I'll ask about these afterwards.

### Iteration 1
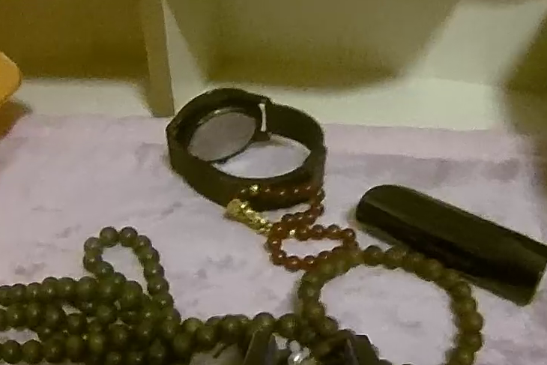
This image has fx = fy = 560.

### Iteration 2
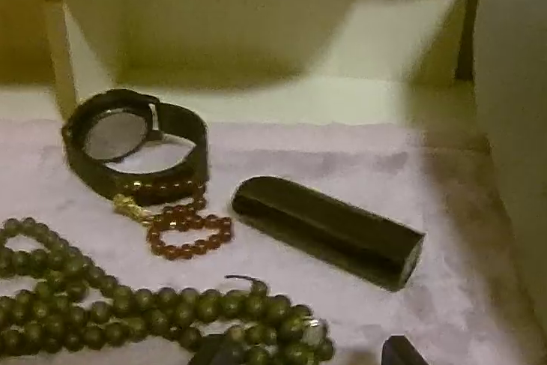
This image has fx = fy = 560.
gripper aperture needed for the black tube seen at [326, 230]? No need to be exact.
1 inch.

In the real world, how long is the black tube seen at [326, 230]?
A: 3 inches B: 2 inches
A: 3 inches

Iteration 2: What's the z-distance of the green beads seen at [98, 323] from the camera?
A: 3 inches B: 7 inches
B: 7 inches

